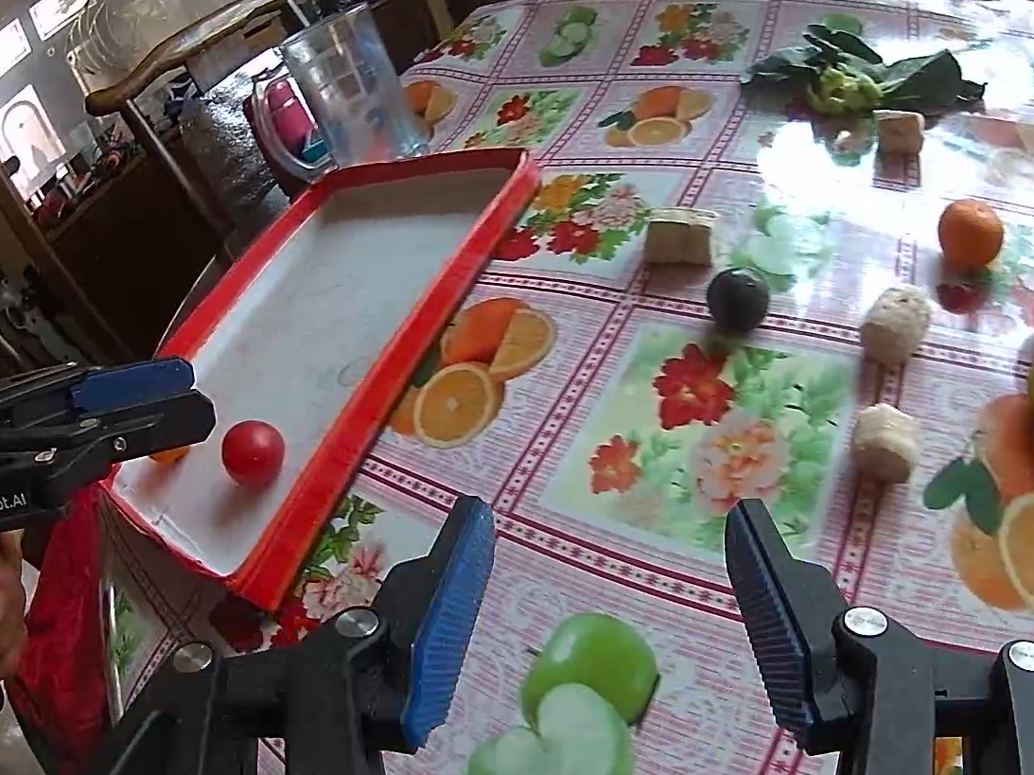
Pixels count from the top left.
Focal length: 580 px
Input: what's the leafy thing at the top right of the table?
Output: It looks like a small cauliflower or similar vegetable with dark green leaves.
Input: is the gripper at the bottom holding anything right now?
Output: no, its jaws are open and empty
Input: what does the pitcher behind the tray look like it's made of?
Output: It seems to be clear plastic or glass.
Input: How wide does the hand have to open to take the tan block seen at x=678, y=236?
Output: Around 0.033m
